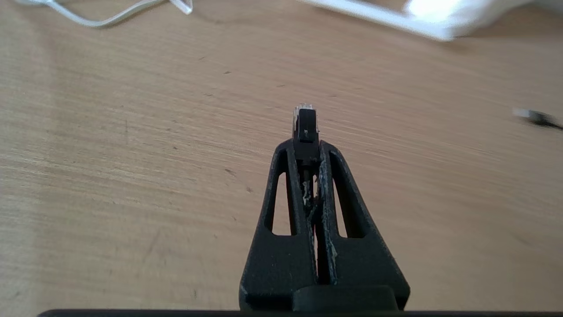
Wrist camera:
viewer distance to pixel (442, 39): 11.9 inches
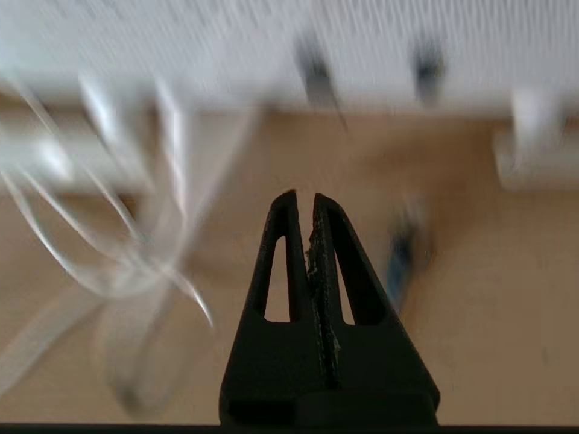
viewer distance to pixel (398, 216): 5.9 inches
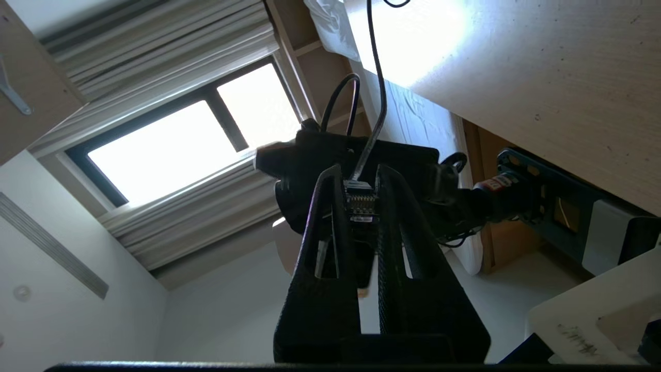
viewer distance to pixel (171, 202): 89.8 inches
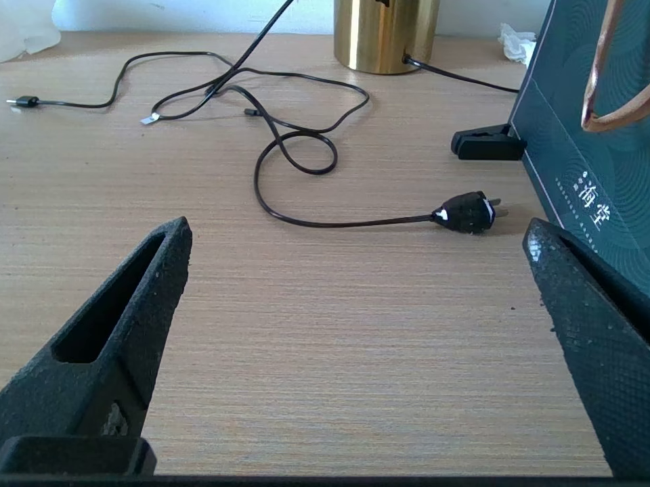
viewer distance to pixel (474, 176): 14.7 inches
